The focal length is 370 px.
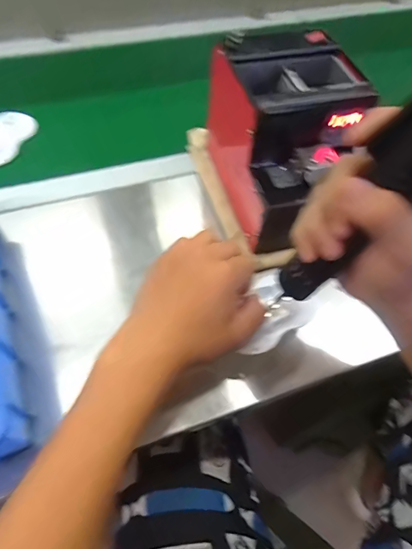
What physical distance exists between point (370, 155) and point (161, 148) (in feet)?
1.344

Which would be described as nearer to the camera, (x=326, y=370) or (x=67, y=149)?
(x=326, y=370)

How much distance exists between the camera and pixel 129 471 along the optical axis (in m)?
0.416

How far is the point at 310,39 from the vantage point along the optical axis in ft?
1.237

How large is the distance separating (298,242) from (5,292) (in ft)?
0.981

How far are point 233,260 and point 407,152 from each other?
0.443 feet

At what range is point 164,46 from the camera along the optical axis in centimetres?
49.3

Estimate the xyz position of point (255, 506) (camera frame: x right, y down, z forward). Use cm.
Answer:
(5.9, 27.8, 43.7)

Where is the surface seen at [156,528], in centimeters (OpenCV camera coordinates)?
(-5.3, 27.1, 38.9)

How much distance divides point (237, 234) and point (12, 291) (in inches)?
10.08

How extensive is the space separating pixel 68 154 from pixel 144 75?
0.178 meters

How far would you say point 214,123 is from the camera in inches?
17.64

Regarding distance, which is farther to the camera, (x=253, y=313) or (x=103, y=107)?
(x=103, y=107)

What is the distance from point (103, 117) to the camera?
1.880 ft

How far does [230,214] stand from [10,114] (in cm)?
34.8

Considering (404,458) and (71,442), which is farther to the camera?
(404,458)

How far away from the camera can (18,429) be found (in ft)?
0.956

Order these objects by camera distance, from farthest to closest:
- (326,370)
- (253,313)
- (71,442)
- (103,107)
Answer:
(103,107) → (326,370) → (253,313) → (71,442)

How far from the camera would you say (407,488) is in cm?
39.7

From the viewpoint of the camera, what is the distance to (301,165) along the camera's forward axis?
13.95 inches

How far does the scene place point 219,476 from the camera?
413 millimetres

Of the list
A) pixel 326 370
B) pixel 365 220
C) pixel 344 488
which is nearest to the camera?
pixel 365 220

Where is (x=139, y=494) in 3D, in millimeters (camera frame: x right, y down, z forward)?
(-73, 242, 402)
